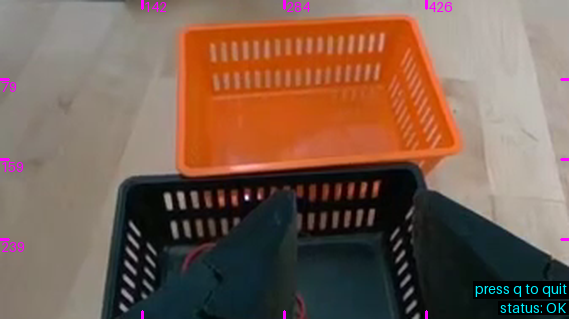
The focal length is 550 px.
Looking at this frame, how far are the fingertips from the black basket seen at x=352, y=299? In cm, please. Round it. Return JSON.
{"answer_cm": 20}
